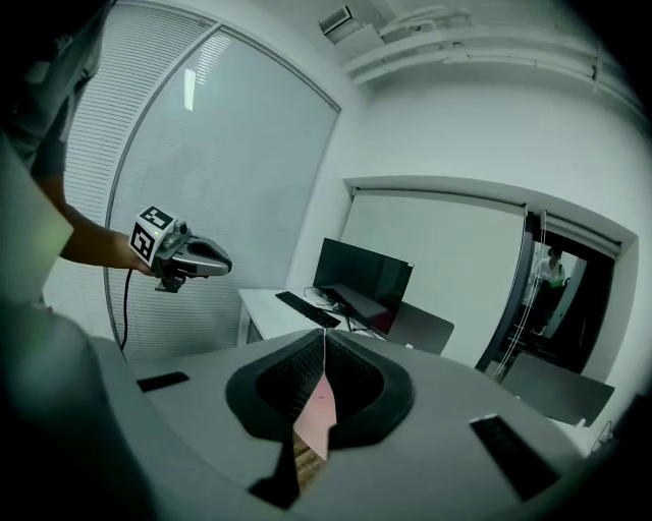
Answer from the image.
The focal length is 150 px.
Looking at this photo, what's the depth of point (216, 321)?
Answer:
Its depth is about 846 mm.
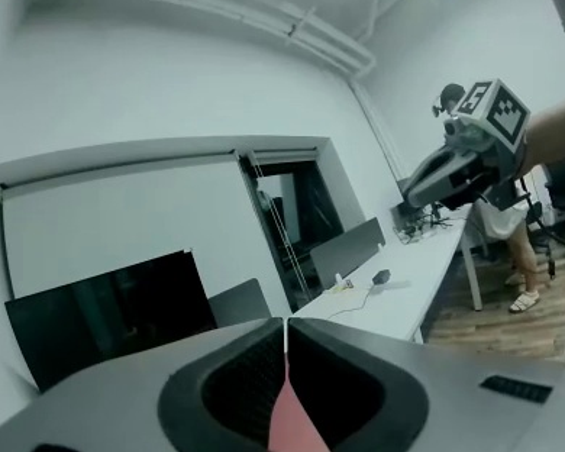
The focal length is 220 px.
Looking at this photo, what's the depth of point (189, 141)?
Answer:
Its depth is about 1057 mm.
